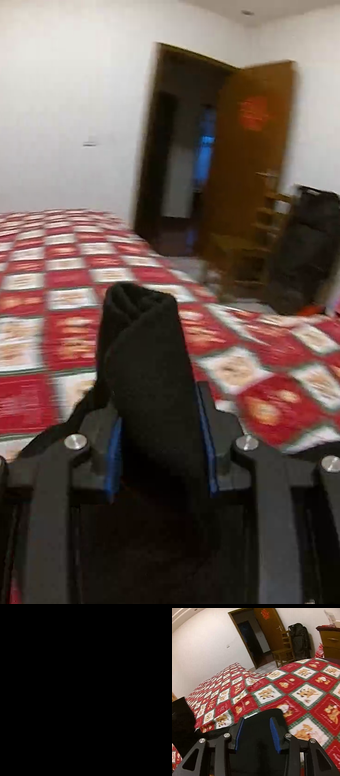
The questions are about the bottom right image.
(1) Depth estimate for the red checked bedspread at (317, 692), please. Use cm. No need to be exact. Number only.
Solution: 21
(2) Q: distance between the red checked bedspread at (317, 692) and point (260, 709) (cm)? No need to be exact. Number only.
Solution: 19
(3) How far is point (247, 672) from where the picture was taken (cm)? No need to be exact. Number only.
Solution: 68
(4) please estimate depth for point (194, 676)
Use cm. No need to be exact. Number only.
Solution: 208
